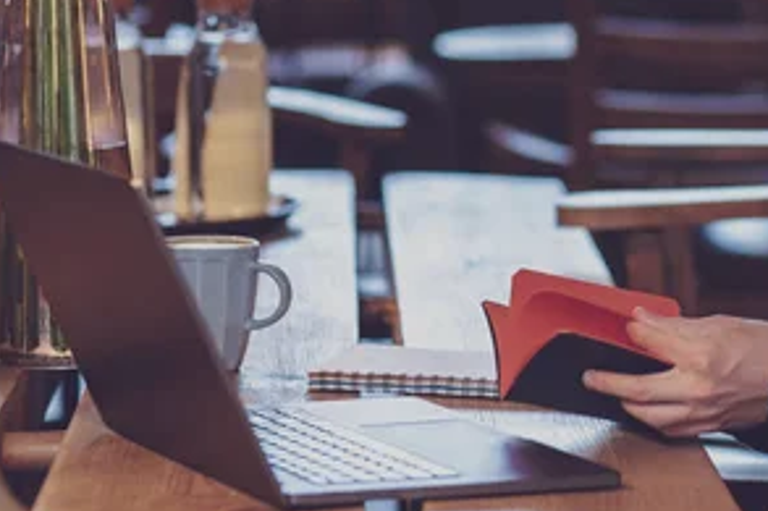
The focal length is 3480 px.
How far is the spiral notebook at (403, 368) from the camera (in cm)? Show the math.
Edges: (307, 373), (497, 381)
Actual size ≈ 14.0 cm
Apparent size = √((497 - 307)² + (381 - 373)²) = 190 px
Depth = focal length × actual size / apparent size = 3480 × 14.0 / 190 = 256.4 cm
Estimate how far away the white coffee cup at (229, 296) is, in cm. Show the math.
Edges: (173, 236), (236, 375)
Actual size ≈ 11.2 cm
Apparent size = √((236 - 173)² + (375 - 236)²) = 153 px
Depth = focal length × actual size / apparent size = 3480 × 11.2 / 153 = 254.7 cm
